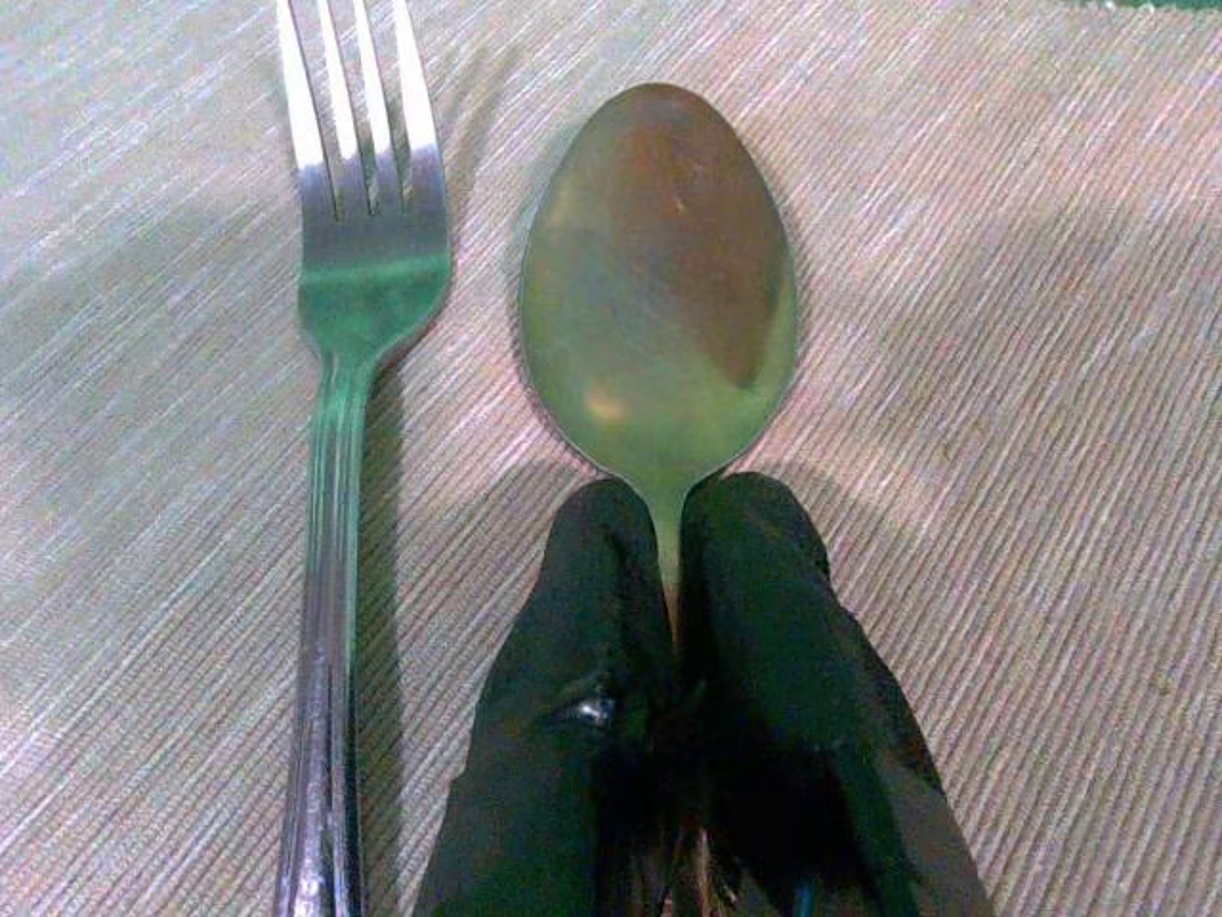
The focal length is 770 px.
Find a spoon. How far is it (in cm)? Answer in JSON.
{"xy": [659, 287], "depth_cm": 10.9}
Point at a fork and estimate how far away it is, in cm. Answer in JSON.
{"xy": [342, 381], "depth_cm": 11.1}
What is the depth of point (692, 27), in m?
0.150
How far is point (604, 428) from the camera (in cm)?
10.6
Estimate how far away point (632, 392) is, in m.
0.106
